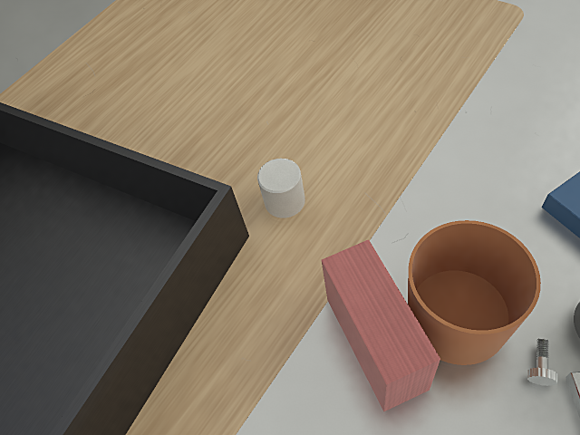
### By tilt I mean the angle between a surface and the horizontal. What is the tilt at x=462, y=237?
About 87°.

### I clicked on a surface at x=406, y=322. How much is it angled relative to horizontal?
About 0°.

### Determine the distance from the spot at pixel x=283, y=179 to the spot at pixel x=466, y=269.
About 12.6 cm.

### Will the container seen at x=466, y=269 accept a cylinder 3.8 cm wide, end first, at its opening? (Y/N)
Y.

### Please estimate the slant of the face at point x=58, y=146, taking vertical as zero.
About 0°.

